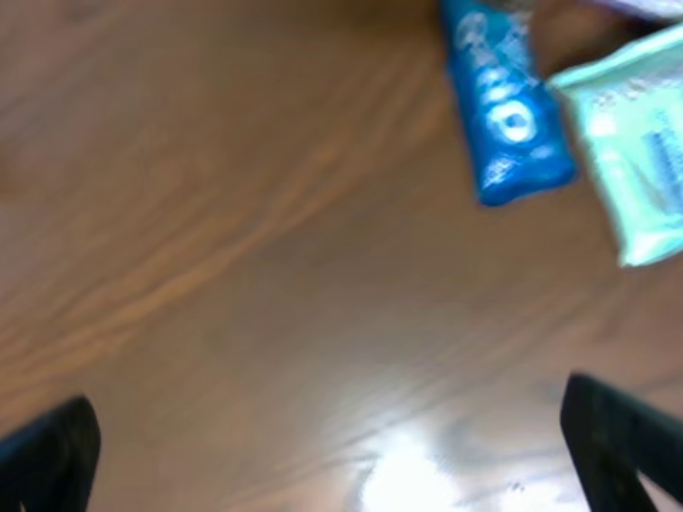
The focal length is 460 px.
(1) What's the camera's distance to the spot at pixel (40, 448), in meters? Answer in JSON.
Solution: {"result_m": 0.073}
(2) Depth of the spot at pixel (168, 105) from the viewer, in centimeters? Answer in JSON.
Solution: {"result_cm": 36.2}
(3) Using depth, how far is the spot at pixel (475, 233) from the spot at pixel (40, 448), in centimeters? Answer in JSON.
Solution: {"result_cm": 28.9}
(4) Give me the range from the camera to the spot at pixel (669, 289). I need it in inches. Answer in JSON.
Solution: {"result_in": 11.8}
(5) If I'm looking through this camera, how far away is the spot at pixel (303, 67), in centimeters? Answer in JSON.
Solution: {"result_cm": 34.0}
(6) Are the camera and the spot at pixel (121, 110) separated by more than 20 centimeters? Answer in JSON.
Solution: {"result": true}
